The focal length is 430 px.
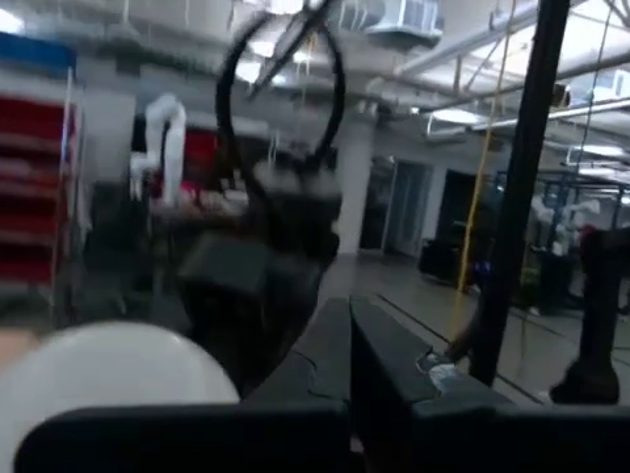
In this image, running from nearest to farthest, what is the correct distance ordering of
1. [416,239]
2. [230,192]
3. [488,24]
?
[230,192]
[488,24]
[416,239]

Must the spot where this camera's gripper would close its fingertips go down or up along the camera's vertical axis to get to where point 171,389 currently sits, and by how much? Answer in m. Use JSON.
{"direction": "down", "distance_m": 0.034}

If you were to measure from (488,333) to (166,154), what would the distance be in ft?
7.203

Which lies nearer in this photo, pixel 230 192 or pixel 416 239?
pixel 230 192

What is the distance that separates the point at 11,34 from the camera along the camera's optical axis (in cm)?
299.4

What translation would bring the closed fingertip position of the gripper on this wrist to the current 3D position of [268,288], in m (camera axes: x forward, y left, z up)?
(0.114, 0.033, -0.007)

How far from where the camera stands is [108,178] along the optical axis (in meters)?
3.595

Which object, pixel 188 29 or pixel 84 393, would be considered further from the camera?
pixel 188 29

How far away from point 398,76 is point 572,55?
1640mm

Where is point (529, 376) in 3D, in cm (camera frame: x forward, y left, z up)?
(312.1, -158.2, -103.1)

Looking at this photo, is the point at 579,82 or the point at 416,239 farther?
the point at 416,239

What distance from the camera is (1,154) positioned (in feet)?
9.609

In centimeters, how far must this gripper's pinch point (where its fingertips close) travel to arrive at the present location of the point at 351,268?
558.8

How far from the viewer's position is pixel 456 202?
560.7 cm

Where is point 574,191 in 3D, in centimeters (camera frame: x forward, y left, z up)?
(472.9, -288.2, 50.3)

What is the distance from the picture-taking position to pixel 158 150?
8.147 feet

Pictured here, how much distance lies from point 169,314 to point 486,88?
391.6cm

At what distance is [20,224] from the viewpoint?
116.94 inches

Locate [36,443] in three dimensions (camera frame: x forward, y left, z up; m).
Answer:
(0.035, 0.024, -0.017)

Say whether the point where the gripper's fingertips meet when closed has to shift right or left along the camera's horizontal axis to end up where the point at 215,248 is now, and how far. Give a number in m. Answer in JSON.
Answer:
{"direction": "left", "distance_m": 0.064}

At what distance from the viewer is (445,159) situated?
5591 mm

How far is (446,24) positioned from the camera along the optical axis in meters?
3.799

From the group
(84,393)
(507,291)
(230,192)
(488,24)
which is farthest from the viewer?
(488,24)

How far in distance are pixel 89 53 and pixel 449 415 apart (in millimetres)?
4706

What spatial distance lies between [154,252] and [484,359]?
3.068 meters

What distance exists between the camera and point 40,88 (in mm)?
3157

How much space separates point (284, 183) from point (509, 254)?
1.664 feet
